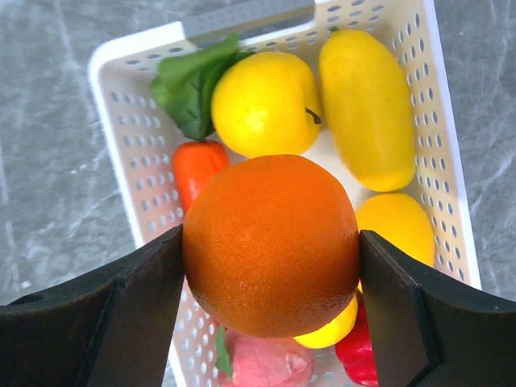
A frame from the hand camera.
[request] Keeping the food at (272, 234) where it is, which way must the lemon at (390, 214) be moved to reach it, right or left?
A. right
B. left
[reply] B
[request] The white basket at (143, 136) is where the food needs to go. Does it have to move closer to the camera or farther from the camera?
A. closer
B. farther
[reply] B
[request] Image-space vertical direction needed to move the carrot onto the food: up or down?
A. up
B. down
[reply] B
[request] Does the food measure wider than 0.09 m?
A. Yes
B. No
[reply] B
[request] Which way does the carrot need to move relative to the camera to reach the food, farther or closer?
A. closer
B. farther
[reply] A
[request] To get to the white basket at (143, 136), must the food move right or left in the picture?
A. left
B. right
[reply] A
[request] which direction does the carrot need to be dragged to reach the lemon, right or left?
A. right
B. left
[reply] A
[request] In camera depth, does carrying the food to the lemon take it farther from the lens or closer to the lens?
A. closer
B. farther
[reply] B
